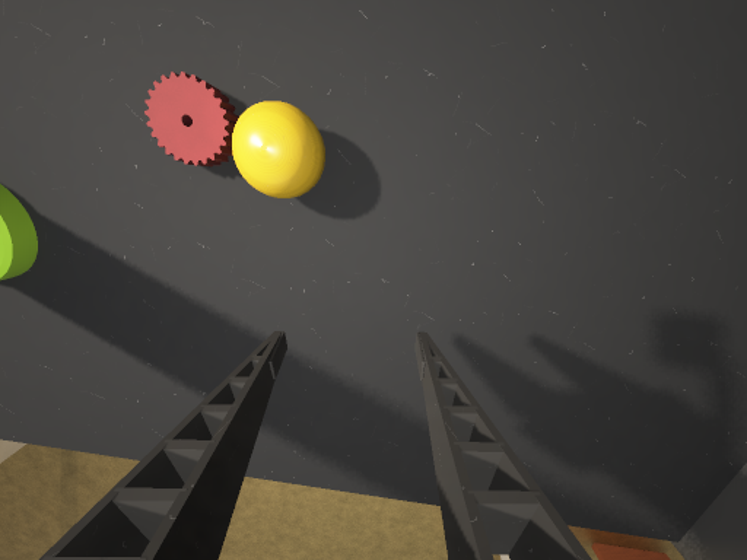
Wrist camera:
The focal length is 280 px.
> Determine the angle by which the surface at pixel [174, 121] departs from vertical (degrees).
89
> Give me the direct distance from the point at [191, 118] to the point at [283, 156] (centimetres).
8.2
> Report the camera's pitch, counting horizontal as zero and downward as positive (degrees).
71
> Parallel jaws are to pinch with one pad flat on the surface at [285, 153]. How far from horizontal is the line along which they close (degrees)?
67
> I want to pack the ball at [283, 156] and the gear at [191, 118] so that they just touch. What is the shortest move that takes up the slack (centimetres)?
1.2
